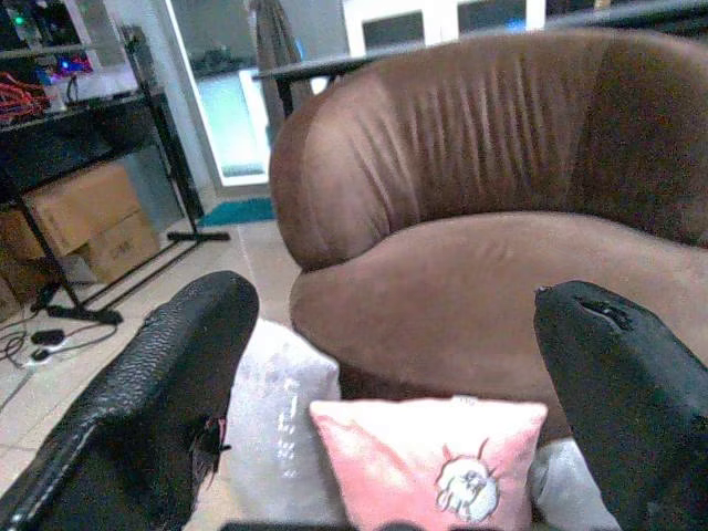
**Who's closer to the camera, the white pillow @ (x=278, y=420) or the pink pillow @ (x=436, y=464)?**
The pink pillow.

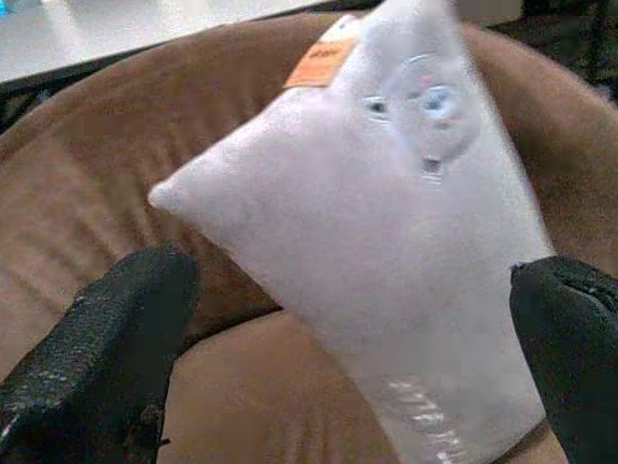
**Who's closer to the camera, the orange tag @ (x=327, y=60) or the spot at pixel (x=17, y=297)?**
The orange tag @ (x=327, y=60).

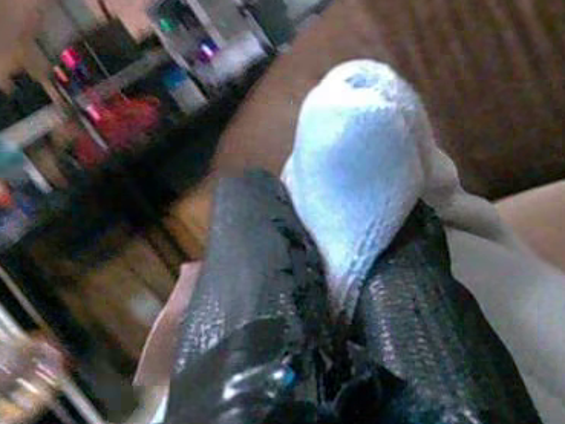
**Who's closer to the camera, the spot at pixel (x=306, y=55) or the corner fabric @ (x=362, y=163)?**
The corner fabric @ (x=362, y=163).

